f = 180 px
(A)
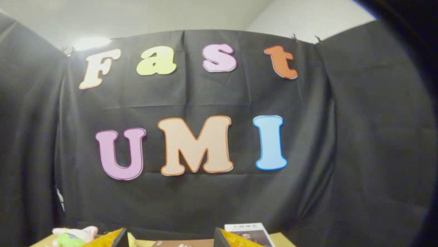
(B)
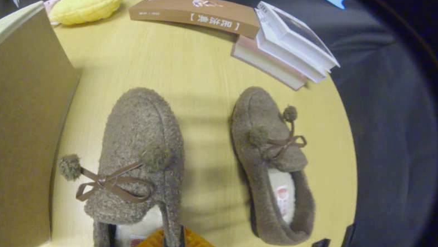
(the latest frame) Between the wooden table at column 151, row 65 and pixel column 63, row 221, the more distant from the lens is the wooden table at column 151, row 65.
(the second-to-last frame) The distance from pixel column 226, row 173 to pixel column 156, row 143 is 39.3 centimeters.
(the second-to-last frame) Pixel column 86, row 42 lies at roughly 103.2 centimeters from the camera.
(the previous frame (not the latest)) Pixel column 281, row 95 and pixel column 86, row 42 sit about 145.9 centimeters from each other.
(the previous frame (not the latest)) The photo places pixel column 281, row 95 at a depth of 99.7 centimeters.
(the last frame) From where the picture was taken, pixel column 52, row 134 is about 15.1 centimeters away.
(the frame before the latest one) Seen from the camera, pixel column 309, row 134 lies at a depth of 93.0 centimeters.
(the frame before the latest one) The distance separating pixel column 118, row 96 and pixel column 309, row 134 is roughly 108.8 centimeters.
